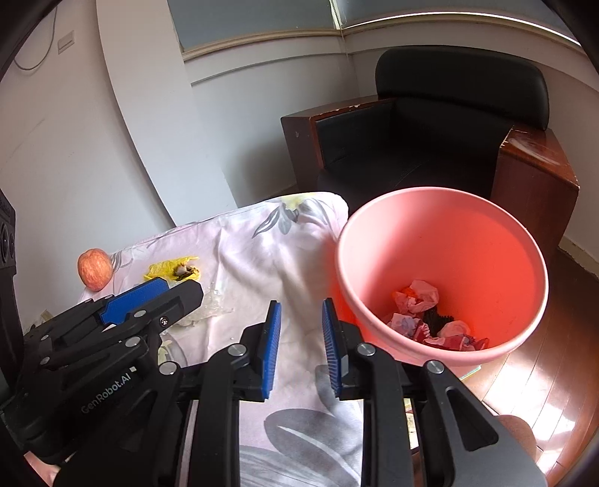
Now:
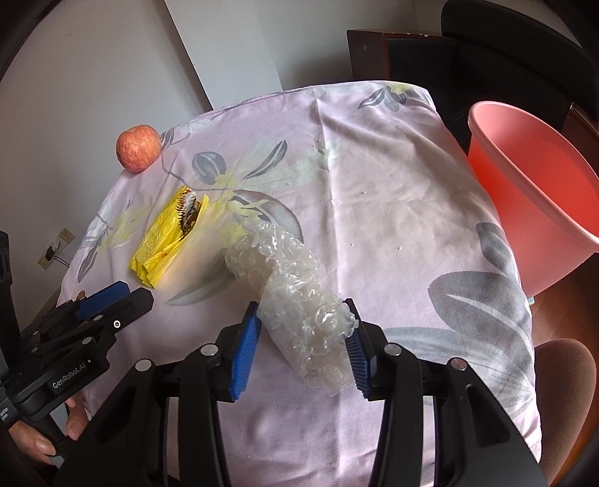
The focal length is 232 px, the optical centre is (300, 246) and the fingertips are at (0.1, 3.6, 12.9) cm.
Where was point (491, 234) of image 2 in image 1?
[326, 376]
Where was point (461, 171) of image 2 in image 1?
[312, 309]
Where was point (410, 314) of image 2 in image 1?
[247, 437]
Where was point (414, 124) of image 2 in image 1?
[295, 250]
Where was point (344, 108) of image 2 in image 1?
[241, 238]
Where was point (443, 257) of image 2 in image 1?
[281, 396]
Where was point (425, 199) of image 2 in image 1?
[280, 341]
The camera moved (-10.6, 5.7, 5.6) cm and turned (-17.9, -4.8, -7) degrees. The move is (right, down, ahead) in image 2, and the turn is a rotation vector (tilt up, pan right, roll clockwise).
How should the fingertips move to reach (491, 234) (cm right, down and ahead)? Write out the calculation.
Match in image 1: (326, 376)
Lens distortion: too large to triangulate
Depth ≈ 11.9 cm
Right of the camera ≈ 13.2 cm
Down from the camera ≈ -0.8 cm
From the fingertips = (right, down, depth) - fingertips = (13.2, -0.8, 11.9) - (0.1, 3.6, 12.9) = (13.1, -4.4, -1.0) cm
If I closed now, would that point be between the fingertips? no
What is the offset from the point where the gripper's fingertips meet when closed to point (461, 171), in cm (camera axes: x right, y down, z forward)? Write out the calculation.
Match in image 1: (312, 309)
Lens distortion: too large to triangulate
Depth ≈ 15.0 cm
Right of the camera ≈ 13.3 cm
Down from the camera ≈ -6.3 cm
From the fingertips = (right, down, depth) - fingertips = (13.3, -6.3, 15.0) - (0.1, 3.6, 12.9) = (13.2, -9.9, 2.1) cm
If I closed now, would that point be between the fingertips? no
